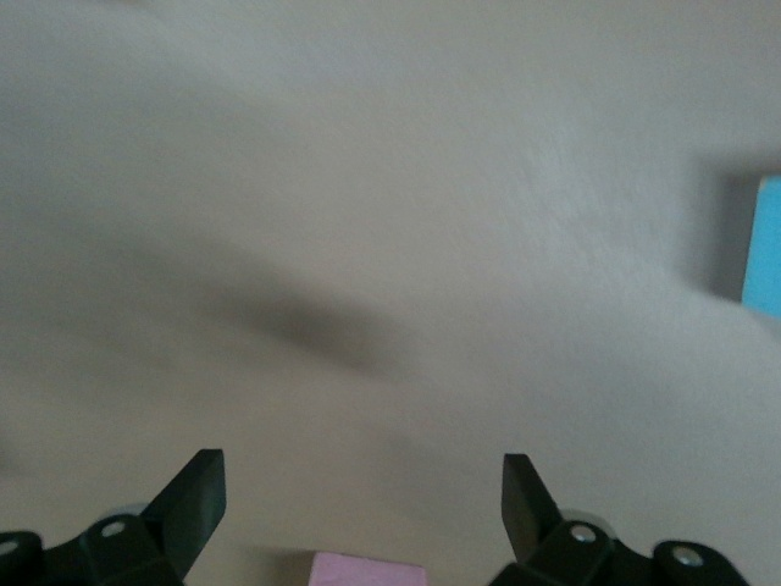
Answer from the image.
Operator: If this image were split down the middle into two tiles, which tile would hold the blue block at x=763, y=269, right or left?
a: right b: left
Robot: a
Operator: Coming at the smooth matte pink block at x=332, y=568 from the side opposite the blue block at x=763, y=269: is that the right or left in the camera image?
a: left b: right
Robot: a
